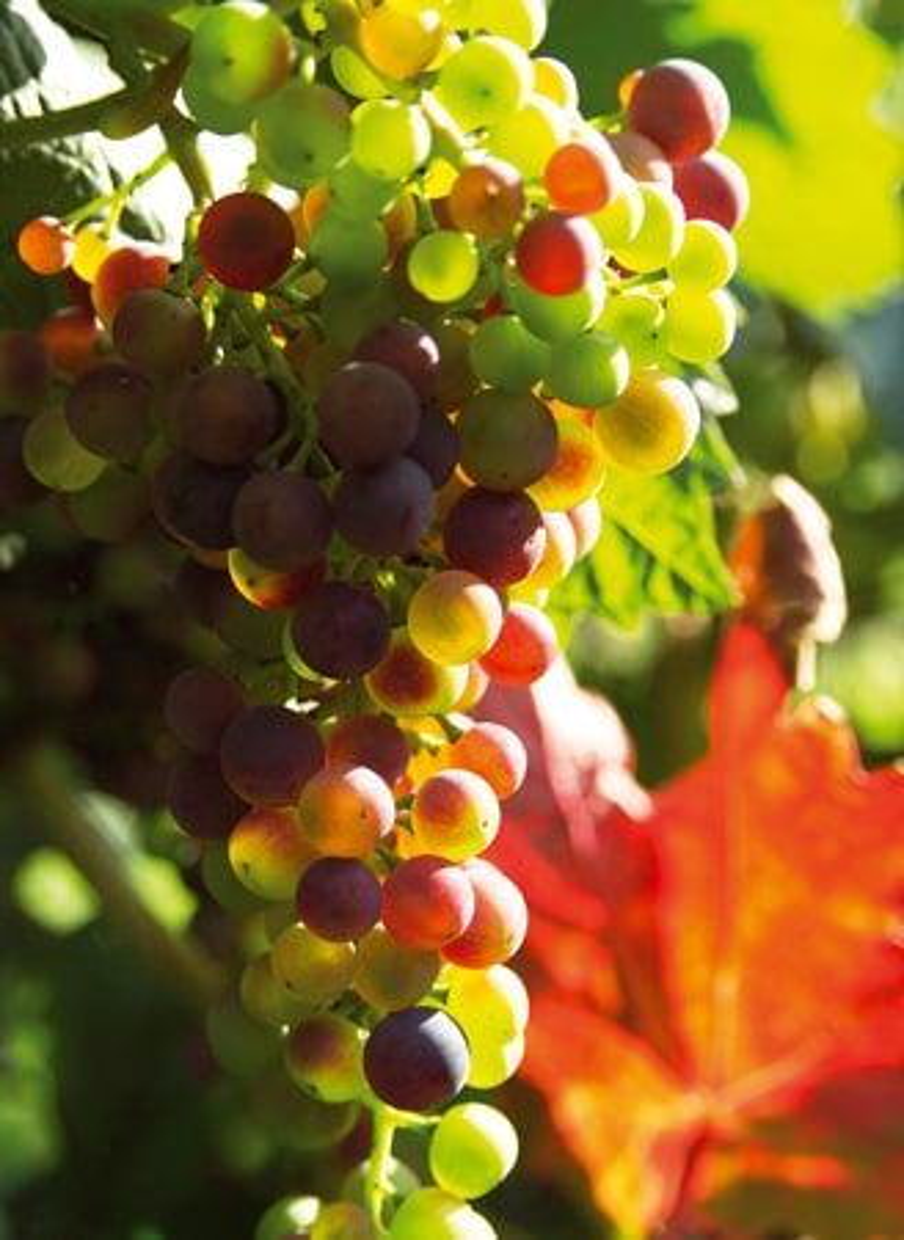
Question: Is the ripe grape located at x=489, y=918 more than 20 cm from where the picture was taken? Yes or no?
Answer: Yes.

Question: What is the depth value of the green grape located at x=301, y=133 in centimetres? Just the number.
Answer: 41.4

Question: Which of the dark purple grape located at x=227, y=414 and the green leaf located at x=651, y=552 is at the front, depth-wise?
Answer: dark purple grape

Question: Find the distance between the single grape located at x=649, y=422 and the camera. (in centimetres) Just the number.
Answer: 44.1

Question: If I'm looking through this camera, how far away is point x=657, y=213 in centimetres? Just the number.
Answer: 43.3

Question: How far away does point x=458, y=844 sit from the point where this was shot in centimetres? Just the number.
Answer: 43.6

